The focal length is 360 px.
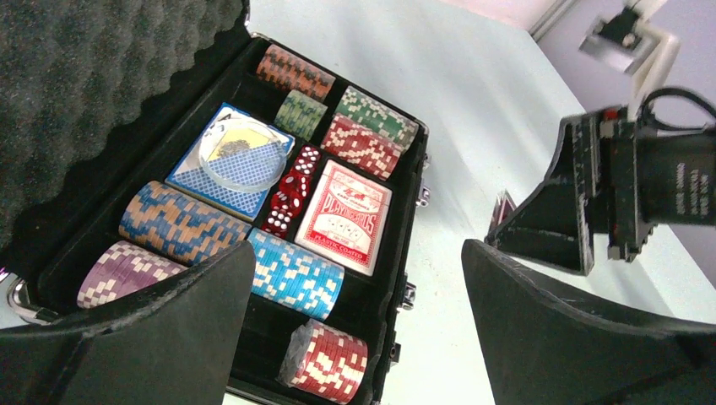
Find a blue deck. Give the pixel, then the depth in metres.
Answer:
[231,161], 0.269 metres

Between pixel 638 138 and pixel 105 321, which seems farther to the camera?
pixel 638 138

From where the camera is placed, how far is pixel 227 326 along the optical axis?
4.66 inches

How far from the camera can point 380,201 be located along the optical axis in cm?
32.0

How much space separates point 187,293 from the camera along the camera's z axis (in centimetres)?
9.2

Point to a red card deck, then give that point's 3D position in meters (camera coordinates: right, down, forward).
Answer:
(348, 216), at (-0.010, 0.011, 0.296)

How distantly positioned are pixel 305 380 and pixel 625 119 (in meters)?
0.241

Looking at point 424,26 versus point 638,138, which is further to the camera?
point 424,26

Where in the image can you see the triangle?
(503, 212)

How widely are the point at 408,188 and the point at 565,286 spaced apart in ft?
0.765

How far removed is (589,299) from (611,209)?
18.0 cm

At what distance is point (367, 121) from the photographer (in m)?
0.350

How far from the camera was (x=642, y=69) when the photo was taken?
217 millimetres

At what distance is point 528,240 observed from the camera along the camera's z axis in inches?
10.18

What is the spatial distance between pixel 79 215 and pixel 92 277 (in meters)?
0.041

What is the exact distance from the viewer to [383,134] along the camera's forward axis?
0.354 meters

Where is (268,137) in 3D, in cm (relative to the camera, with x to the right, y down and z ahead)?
(-7.5, -5.3, 29.4)

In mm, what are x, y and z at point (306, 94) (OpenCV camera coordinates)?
(-50, -103, 341)

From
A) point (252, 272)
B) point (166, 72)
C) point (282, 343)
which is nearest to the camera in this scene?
point (252, 272)

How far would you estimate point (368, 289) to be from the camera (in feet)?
0.886
